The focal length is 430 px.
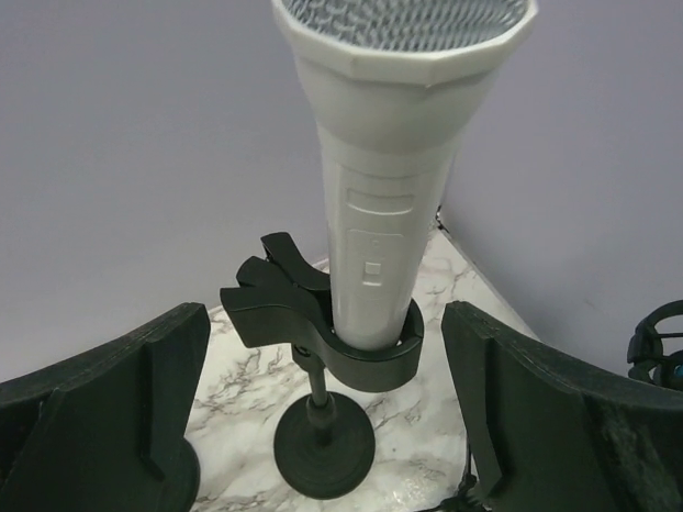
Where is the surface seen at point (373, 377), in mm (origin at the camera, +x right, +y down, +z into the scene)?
(14, 54, 192)

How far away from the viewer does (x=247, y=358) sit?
1.734 feet

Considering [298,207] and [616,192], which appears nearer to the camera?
[616,192]

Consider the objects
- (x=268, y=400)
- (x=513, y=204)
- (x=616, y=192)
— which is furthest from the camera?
(x=513, y=204)

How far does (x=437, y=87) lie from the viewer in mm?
70

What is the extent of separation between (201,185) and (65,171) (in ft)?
0.38

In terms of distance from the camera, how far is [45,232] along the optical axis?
1.244 ft

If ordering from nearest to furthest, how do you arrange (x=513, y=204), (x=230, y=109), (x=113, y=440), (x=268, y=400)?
(x=113, y=440)
(x=230, y=109)
(x=268, y=400)
(x=513, y=204)

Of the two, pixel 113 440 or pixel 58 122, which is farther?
pixel 58 122

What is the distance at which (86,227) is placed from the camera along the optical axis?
396 mm

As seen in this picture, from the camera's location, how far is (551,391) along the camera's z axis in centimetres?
7.4

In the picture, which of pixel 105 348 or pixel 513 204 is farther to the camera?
pixel 513 204

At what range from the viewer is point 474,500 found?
0.38 metres

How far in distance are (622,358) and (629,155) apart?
234 millimetres

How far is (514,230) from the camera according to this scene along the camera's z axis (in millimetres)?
565

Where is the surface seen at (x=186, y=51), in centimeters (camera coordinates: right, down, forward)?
(-11.8, -15.6, 32.5)

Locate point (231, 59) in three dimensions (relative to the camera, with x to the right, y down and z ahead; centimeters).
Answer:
(-8.9, -15.9, 34.7)

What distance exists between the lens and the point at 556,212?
0.49 meters

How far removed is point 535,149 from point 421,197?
17.27 inches

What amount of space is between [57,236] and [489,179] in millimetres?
495

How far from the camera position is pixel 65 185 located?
1.170 ft

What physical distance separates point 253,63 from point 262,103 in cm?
4.0
